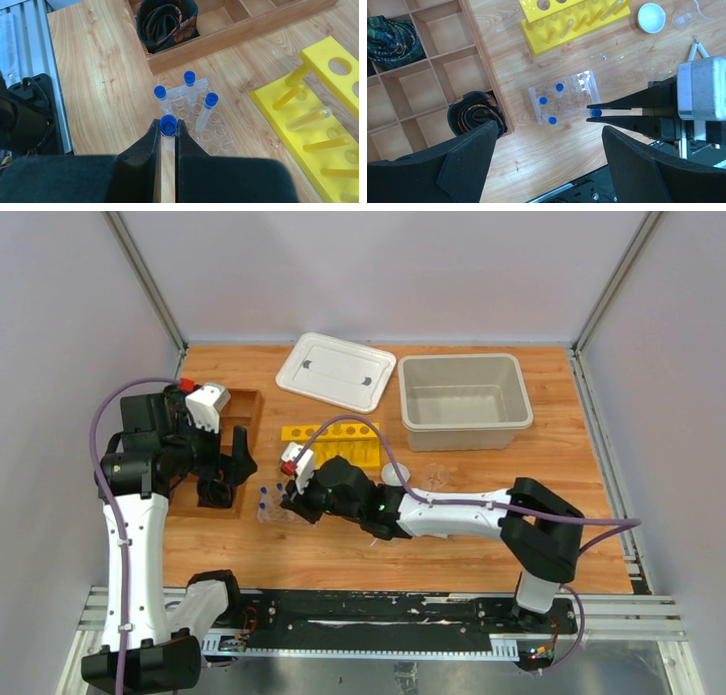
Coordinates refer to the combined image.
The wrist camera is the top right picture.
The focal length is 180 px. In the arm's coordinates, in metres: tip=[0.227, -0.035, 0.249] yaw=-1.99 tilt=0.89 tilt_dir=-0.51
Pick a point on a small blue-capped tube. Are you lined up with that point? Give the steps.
Small blue-capped tube: at (596, 112)
Going straight down, the gripper lands at: (536, 113)
Offset right in the image ≈ 0.078 m
Offset up in the image ≈ 0.009 m
Image right, in the arm's axes = (cos(yaw), sin(yaw)) = (cos(-1.99), sin(-1.99)) = (-0.407, -0.913)
Image up, in the arm's axes = (-sin(yaw), cos(yaw)) = (0.913, -0.407)
Move = offset right × image right + offset up × image up = 0.078 × (-0.407, -0.913) + 0.009 × (0.913, -0.407) = (-0.024, -0.075) m
Target = tip + move = (0.227, -0.035) + (-0.024, -0.075) = (0.203, -0.110) m
Distance to move = √((-0.024)² + (-0.075)²) = 0.079 m
Lined up (within 0.02 m)? 0.079 ≥ 0.02, so no
